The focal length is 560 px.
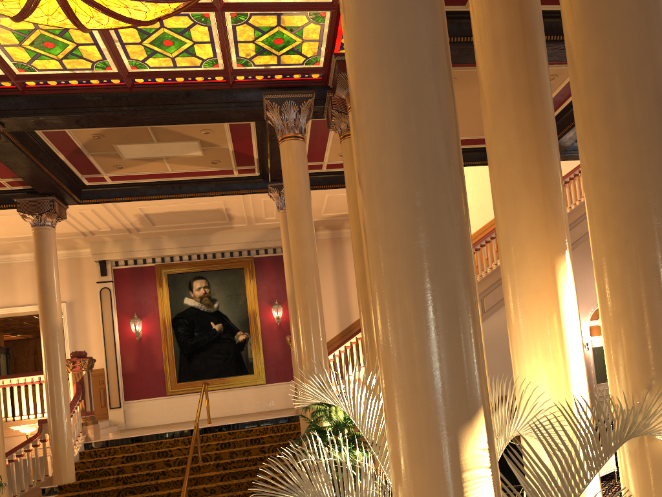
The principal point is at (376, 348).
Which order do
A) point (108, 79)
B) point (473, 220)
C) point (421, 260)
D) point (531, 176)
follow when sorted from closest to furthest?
point (421, 260) → point (531, 176) → point (108, 79) → point (473, 220)

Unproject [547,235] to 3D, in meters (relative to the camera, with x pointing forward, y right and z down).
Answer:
(2.67, 0.81, -0.54)

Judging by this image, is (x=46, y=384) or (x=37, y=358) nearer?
(x=46, y=384)

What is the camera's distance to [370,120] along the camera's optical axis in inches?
69.3

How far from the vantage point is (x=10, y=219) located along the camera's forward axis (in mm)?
11839

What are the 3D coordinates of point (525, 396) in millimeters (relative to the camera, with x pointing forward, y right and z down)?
(2721, 729, 230)

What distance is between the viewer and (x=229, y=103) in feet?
24.6

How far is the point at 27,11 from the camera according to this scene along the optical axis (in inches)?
193

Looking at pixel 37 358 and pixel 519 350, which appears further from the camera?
pixel 37 358

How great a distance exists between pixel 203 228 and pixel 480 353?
1360cm

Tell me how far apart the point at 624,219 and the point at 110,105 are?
7.33 m

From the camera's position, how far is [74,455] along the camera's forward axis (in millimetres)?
10123

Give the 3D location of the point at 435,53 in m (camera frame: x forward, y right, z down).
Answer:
(1.76, 0.18, -0.92)

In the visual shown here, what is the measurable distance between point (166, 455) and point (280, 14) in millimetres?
7530

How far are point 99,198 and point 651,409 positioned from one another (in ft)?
35.7

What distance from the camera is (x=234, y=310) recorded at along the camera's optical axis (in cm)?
1501

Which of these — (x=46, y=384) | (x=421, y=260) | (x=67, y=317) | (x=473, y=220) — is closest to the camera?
(x=421, y=260)

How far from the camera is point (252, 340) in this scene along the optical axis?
15.0m

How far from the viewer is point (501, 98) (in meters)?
2.74

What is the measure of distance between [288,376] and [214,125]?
7816 mm

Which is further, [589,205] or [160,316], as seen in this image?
[160,316]

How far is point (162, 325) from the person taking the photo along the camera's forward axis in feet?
48.1

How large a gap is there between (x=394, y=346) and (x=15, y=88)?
7589 millimetres
